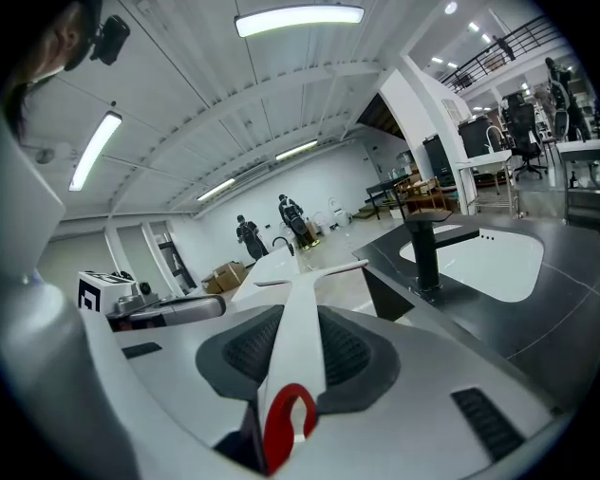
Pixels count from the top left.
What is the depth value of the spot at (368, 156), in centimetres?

Maybe 448.9 cm.

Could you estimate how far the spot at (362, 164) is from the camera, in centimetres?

Looks like 453.5 cm.

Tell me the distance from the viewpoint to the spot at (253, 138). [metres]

Roughly 2.681 m.

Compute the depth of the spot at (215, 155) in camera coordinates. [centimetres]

It's roughly 255.9 cm from the lens.

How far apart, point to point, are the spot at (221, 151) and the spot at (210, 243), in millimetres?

Approximately 3542 mm.

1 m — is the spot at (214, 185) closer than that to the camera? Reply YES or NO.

NO

